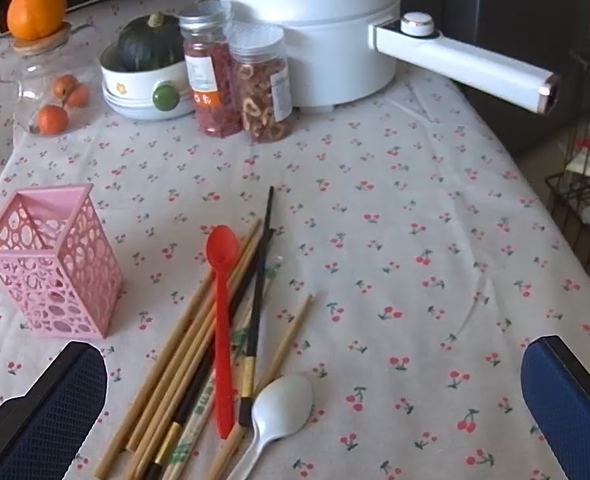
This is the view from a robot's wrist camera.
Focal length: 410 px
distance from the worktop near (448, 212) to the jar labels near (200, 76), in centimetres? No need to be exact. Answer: Approximately 30 centimetres.
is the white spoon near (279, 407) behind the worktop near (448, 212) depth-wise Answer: No
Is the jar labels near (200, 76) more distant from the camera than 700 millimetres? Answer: No
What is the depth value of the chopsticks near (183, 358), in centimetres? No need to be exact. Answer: 35 centimetres or so.
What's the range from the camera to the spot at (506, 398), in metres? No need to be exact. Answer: Roughly 0.30 metres from the viewpoint.
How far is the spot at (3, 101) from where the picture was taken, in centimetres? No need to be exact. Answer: It's roughly 68 centimetres from the lens.
